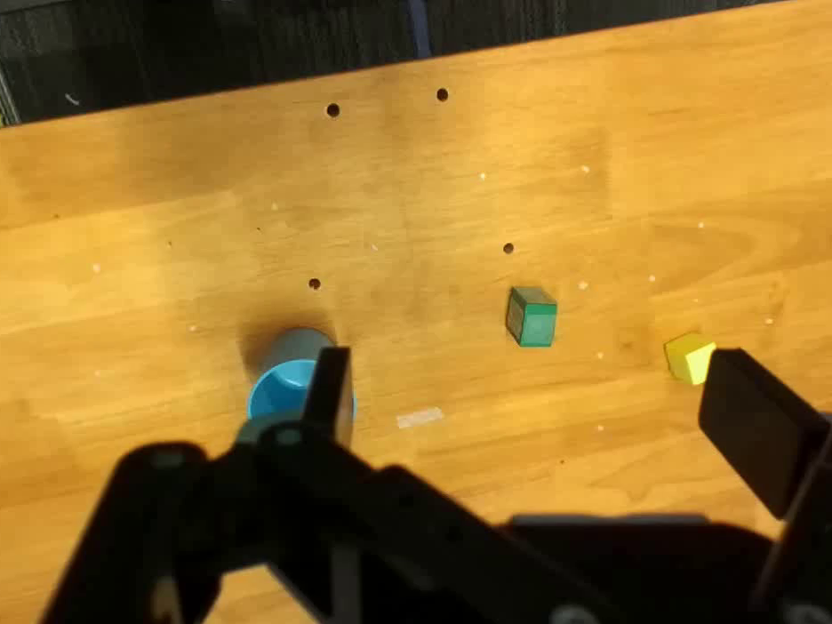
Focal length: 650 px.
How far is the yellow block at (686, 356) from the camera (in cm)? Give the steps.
Real size ≈ 4.4 cm
Opposite edges: (680, 378), (694, 333)
Size in the image = √((694 − 680)² + (378 − 333)²) = 47 px
Depth = focal length × real size ÷ size in the image = 650 × 4.4 ÷ 47 = 60.9 cm
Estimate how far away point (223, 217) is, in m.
0.51
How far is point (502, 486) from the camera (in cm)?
65.0
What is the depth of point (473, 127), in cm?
51.5
